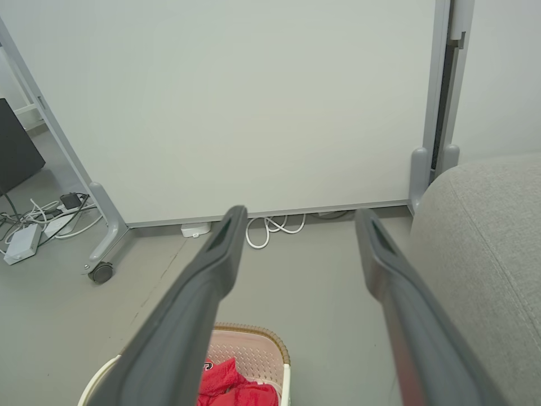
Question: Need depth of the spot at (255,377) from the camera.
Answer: ~50.7 cm

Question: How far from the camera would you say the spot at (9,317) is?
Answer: ~84.2 cm

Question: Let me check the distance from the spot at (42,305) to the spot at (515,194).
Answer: ~115.5 cm

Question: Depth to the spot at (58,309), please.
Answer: ~82.7 cm

